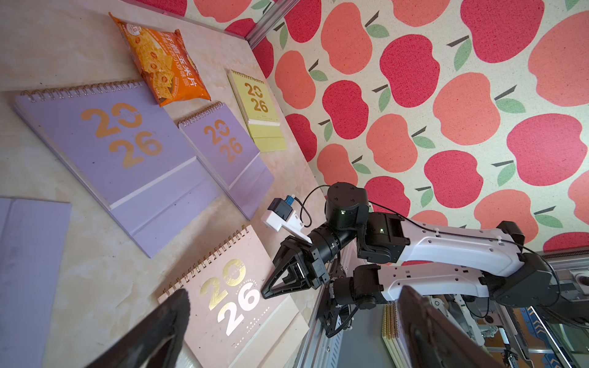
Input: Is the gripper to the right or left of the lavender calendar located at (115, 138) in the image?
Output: Right.
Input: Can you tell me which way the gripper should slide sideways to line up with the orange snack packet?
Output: Left.
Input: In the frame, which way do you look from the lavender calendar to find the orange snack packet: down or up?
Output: Up.
